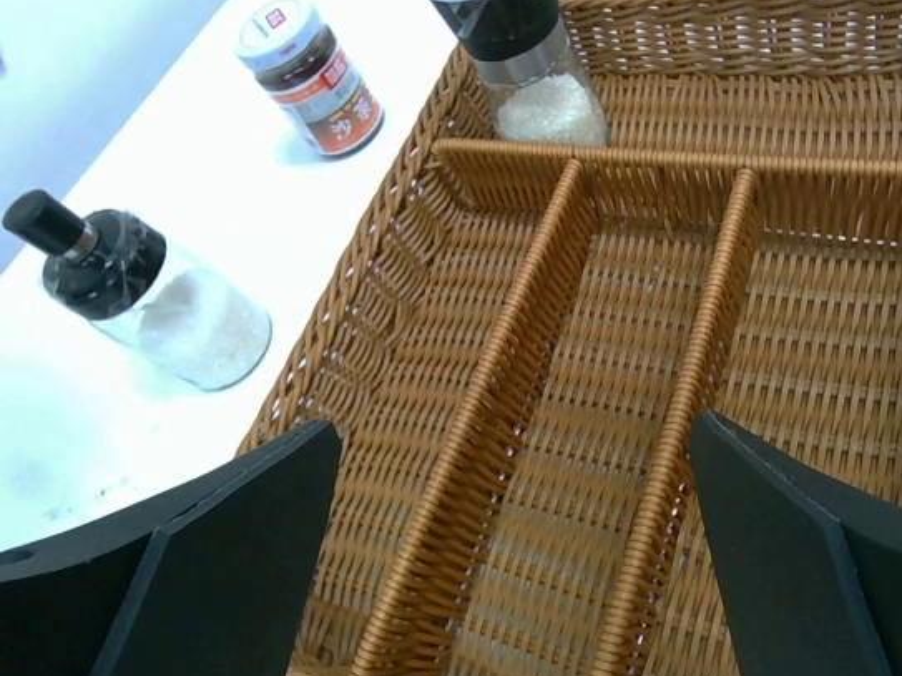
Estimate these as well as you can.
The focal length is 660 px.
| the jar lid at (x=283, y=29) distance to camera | 408 millimetres |
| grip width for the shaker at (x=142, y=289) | 60 millimetres |
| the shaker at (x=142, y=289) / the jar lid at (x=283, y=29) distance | 190 millimetres |
